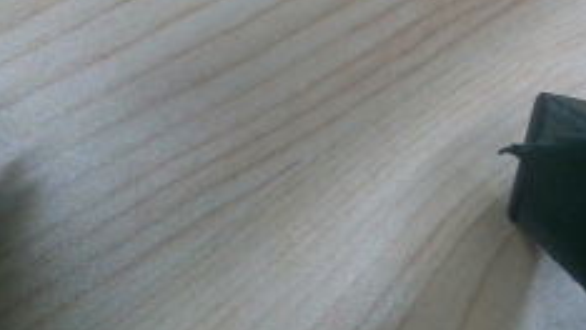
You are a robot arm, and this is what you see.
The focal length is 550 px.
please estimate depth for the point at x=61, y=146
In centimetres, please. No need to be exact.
Depth: 10 centimetres.

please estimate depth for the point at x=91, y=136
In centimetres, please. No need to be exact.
Depth: 10 centimetres.

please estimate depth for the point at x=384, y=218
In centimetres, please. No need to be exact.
Depth: 10 centimetres.

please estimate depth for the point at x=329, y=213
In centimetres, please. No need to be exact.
Depth: 10 centimetres.

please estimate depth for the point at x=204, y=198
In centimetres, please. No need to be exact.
Depth: 10 centimetres.

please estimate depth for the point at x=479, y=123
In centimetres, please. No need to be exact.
Depth: 11 centimetres.

